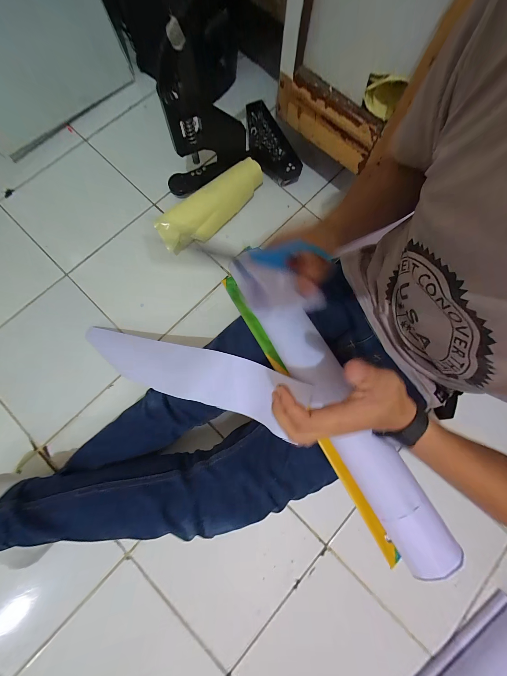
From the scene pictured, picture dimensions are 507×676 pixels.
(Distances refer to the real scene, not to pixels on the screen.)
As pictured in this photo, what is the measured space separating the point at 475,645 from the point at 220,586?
0.535m

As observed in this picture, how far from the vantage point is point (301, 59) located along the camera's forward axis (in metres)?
0.469

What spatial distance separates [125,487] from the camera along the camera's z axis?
0.359 meters

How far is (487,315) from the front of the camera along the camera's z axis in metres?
0.191

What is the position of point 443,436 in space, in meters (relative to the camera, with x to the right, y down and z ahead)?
(0.228, 0.118, 0.259)

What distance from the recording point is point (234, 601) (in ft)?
1.466

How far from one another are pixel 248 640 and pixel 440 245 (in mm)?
758

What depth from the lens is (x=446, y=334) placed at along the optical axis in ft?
0.795

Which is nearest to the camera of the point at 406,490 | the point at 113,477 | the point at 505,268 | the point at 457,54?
the point at 505,268

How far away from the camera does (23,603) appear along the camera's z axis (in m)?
0.461

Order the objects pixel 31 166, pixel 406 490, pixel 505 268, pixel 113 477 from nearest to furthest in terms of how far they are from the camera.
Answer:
pixel 505 268 → pixel 406 490 → pixel 113 477 → pixel 31 166

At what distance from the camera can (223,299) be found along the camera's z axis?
56.0 centimetres

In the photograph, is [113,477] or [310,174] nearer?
[113,477]

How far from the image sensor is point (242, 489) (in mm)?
318

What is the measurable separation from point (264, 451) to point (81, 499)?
0.309 metres

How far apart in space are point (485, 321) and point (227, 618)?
0.686 m

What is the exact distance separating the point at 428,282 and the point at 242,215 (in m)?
0.510

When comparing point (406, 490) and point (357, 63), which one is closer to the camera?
point (406, 490)

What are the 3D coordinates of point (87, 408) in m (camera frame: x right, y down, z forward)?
(-0.393, 0.166, 0.510)

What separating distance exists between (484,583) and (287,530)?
17.43 inches

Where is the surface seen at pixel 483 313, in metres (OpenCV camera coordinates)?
(0.206, -0.022, 0.193)

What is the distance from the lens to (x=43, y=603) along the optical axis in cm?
46.7

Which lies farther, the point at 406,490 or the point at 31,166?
the point at 31,166
